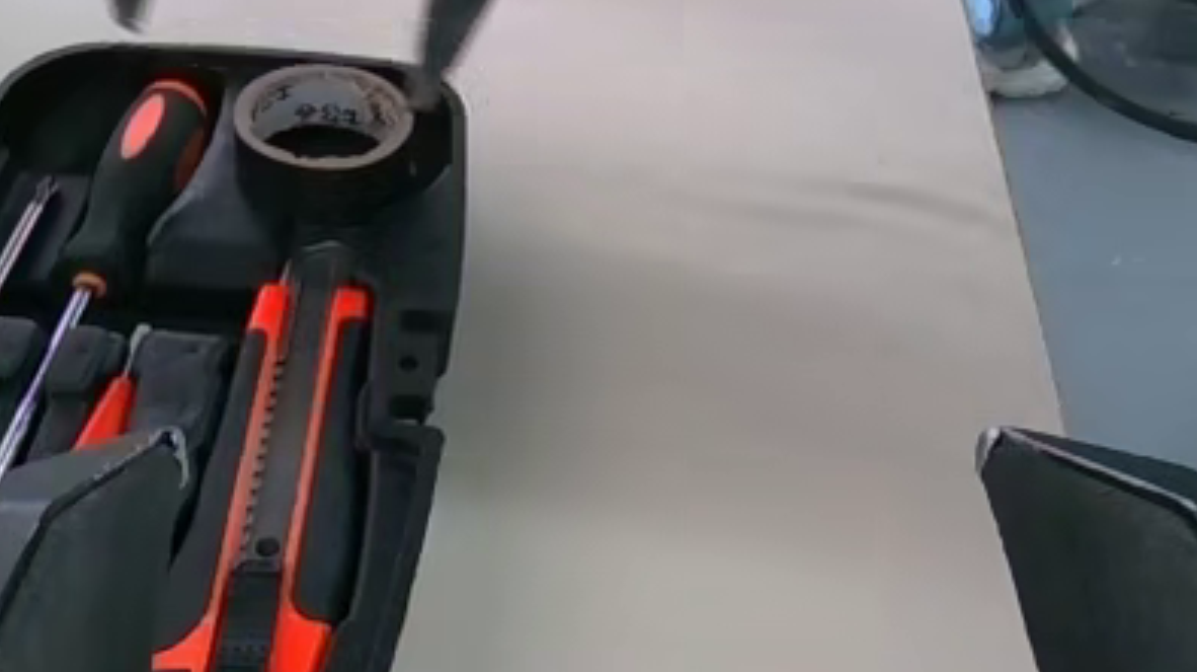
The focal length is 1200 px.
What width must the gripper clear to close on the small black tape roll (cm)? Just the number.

4.7

